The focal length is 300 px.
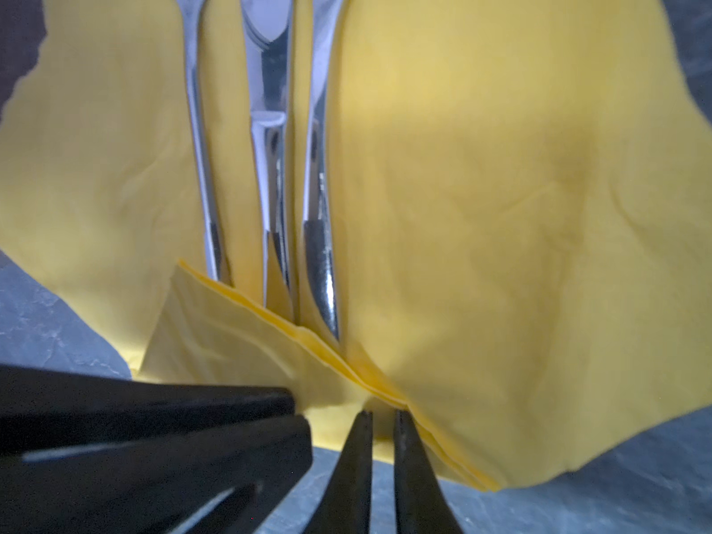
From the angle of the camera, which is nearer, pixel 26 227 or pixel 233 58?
pixel 233 58

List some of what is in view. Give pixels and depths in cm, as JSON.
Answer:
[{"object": "slick utensils", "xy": [269, 185], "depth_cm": 9.0}]

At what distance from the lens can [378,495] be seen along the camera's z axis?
0.212 feet

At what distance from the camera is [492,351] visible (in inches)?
3.07

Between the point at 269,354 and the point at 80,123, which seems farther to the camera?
the point at 80,123

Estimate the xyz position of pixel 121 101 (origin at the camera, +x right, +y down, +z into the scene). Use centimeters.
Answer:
(-7.8, -5.2, 10.6)

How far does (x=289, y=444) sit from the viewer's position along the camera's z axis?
7.9 centimetres

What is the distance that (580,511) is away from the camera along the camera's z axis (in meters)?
0.081

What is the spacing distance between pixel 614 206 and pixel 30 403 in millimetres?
124

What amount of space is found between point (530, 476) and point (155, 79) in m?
0.159

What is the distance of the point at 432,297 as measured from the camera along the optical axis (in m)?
0.080

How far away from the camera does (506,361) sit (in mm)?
77

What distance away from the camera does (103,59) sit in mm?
105

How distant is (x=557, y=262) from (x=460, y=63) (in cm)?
4.8

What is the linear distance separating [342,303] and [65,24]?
0.130 metres

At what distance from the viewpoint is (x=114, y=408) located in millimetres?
70

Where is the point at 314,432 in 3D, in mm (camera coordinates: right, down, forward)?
(-13, 51, 103)
